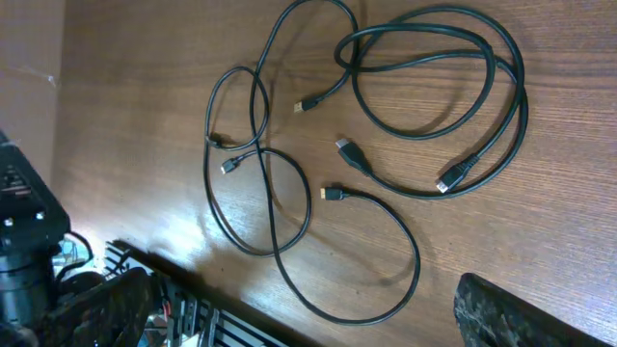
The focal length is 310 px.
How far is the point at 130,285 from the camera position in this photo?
8.4 centimetres

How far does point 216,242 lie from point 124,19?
0.509 m

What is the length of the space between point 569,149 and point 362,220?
0.644 feet

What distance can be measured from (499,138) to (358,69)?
162 millimetres

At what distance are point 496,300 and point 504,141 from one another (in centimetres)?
25.0

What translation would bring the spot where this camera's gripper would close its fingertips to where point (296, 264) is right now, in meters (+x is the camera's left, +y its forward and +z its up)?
(0.012, 0.307, -0.083)

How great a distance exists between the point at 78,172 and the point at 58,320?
0.842m

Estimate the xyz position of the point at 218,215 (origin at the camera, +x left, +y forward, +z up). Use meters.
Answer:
(0.134, 0.481, -0.065)

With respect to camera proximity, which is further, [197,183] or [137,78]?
[137,78]

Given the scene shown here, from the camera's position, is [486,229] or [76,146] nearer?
[486,229]

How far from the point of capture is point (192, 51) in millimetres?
519

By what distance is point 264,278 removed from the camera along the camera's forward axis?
429mm

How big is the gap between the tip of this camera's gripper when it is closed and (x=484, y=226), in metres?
0.255

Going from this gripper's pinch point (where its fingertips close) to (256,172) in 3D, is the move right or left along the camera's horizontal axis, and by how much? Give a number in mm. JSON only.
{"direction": "left", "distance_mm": 68}

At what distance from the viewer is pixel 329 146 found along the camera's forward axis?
1.240 feet

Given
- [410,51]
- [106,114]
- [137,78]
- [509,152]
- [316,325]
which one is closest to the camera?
[509,152]

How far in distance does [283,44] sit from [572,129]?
0.326m

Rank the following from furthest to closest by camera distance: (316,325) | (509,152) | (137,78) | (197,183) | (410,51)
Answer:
(137,78)
(197,183)
(316,325)
(410,51)
(509,152)

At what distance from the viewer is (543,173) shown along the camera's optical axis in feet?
0.867

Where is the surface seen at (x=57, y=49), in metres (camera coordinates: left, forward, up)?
(0.629, 0.784, 0.313)

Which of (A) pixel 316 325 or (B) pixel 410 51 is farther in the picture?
(A) pixel 316 325

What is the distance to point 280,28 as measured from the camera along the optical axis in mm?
421

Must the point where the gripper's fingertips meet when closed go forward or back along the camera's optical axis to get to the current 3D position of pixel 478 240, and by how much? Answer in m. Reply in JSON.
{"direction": "forward", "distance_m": 0.195}

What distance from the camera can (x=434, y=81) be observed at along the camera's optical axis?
0.313 metres

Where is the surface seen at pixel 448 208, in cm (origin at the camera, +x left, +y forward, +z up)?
(-14.0, 30.5, -3.5)

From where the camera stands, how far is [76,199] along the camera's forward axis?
2.451 ft

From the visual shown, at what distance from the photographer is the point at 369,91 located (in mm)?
350
